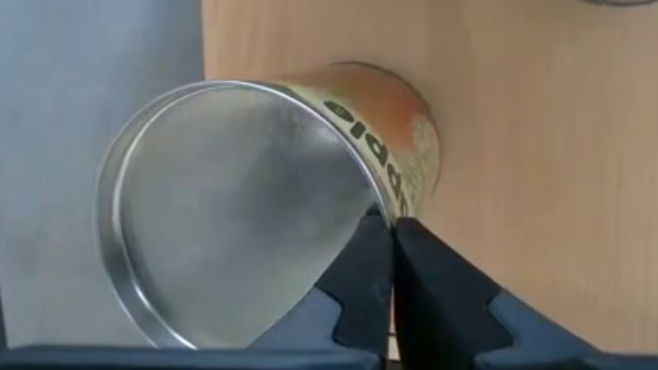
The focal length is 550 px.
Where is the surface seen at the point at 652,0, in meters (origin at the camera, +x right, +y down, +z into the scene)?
(0.101, -0.057, 0.164)

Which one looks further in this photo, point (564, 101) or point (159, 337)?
point (564, 101)

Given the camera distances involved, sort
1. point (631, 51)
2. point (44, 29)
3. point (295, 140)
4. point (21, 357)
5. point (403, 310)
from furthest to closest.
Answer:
point (44, 29) > point (631, 51) > point (295, 140) > point (403, 310) > point (21, 357)

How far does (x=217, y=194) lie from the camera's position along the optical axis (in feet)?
0.448

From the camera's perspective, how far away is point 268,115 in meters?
0.129

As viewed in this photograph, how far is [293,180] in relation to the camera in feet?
0.442

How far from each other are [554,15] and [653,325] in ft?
0.373

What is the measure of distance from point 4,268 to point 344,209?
167.1 centimetres

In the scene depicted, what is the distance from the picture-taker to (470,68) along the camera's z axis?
0.190 metres

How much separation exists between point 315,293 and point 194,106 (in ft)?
0.231

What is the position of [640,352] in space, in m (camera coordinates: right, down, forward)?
(0.110, 0.059, 0.193)

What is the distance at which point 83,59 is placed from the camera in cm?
130.7

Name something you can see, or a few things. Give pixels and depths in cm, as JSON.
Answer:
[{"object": "orange-labelled can", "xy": [283, 202], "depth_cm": 13.7}]

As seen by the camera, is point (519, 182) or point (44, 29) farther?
point (44, 29)

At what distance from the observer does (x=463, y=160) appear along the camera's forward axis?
198mm

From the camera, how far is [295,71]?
20.9 cm

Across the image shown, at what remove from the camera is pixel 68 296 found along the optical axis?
1485 mm

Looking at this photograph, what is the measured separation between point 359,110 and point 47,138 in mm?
1451
